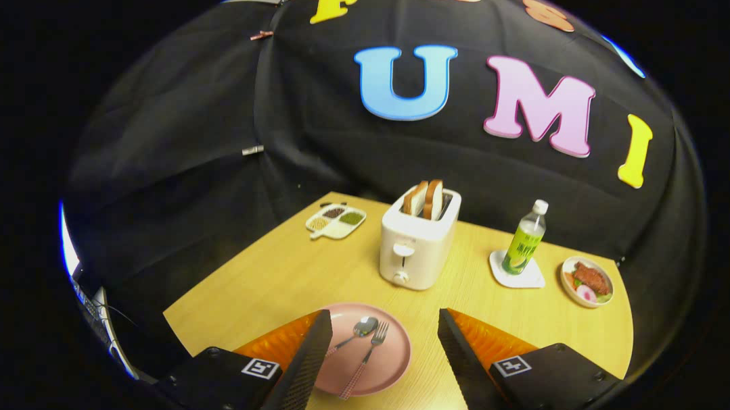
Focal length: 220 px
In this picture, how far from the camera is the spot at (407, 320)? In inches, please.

13.9 in

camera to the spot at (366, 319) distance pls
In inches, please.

13.9 in

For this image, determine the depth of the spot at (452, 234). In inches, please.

19.2 in

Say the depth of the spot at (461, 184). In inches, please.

26.3 in

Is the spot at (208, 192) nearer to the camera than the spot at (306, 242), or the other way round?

the spot at (306, 242)

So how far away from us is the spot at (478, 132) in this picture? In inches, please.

22.2 in

